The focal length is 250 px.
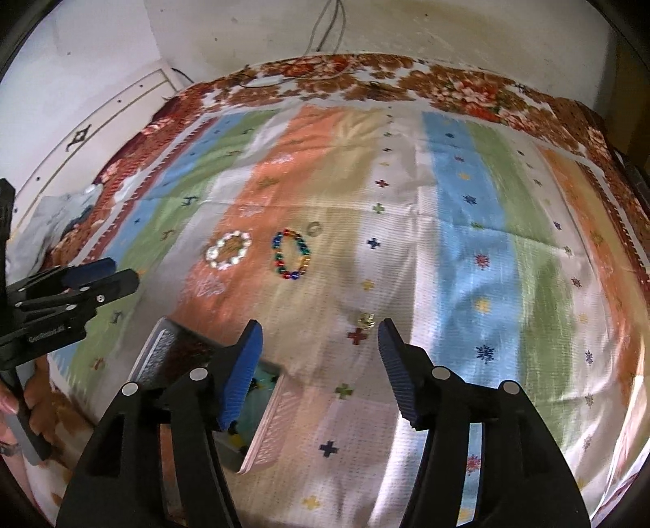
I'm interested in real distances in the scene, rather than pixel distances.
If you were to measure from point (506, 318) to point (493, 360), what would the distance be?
54 millimetres

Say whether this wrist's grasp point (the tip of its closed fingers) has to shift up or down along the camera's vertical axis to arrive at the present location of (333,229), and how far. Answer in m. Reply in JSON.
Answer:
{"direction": "up", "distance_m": 0.083}

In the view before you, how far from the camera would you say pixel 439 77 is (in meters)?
0.579

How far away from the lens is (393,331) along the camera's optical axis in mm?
103

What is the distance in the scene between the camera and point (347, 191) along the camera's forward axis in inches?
13.82

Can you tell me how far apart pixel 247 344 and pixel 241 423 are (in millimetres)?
156

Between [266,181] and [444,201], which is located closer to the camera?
[444,201]

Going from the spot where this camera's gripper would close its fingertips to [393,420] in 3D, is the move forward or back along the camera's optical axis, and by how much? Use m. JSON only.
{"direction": "forward", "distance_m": 0.049}

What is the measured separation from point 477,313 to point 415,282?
0.266 feet

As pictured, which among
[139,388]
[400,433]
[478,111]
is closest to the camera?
[139,388]

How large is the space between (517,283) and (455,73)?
0.790 m

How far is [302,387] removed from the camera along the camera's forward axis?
0.691ft

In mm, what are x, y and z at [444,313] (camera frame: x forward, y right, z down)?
(239, 127, 50)

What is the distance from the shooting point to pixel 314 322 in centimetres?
25.2

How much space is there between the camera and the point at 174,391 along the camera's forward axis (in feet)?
0.209

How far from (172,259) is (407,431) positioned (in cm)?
36.4

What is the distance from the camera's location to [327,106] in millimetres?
555

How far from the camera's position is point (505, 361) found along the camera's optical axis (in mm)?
197

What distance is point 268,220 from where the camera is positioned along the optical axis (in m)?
0.344

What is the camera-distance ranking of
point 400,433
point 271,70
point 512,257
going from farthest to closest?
1. point 271,70
2. point 512,257
3. point 400,433

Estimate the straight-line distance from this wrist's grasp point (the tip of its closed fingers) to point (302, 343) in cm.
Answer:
12.1

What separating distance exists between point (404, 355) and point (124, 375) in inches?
13.01

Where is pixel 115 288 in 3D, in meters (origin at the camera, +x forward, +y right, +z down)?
(0.124, -0.141, 0.015)

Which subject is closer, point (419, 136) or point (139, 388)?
point (139, 388)

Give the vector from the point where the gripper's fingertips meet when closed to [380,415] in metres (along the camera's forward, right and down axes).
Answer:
(0.054, 0.047, 0.092)

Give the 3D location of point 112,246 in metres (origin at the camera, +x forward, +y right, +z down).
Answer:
(0.371, -0.428, -0.040)

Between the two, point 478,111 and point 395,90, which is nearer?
point 478,111
